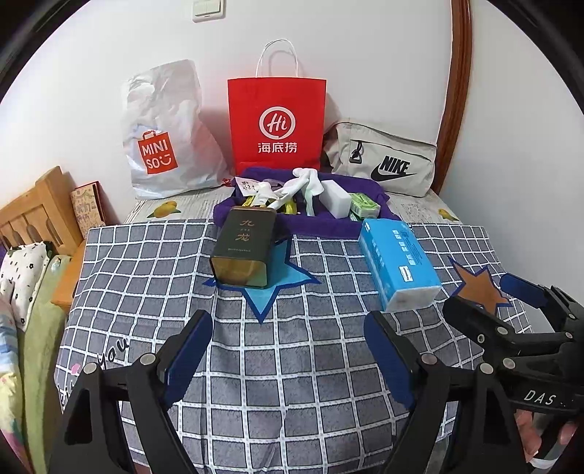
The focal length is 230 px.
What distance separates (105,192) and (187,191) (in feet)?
1.532

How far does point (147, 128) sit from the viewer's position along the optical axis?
34.9cm

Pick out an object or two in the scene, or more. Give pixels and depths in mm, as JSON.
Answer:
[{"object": "white glove", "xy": [304, 182], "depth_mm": 402}, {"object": "purple towel", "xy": [321, 227], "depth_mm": 400}, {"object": "red paper bag", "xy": [275, 124], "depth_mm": 471}, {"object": "blue tissue pack", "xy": [397, 263], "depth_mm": 294}, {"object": "white sponge block", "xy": [334, 198], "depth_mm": 439}, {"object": "dark tea tin", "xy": [242, 251], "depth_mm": 293}]

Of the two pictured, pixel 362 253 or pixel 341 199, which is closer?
pixel 362 253

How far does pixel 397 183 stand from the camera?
0.547 metres

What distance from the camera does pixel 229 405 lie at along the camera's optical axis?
20.1 centimetres

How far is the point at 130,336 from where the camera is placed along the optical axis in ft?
0.793

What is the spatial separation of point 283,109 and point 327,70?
225mm

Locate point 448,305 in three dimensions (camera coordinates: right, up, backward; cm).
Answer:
(10.1, -3.3, -11.2)

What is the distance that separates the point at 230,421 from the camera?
0.187 m

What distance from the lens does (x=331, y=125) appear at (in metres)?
0.547

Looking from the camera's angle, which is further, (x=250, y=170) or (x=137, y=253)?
(x=250, y=170)

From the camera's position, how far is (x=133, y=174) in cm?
43.4

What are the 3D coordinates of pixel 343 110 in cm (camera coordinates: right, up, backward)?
(16.6, 43.1, -56.4)

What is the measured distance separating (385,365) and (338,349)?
0.628ft

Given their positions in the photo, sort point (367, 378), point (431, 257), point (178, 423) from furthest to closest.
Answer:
point (431, 257), point (367, 378), point (178, 423)

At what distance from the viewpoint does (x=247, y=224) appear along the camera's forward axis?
333 millimetres

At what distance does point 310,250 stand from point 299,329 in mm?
151
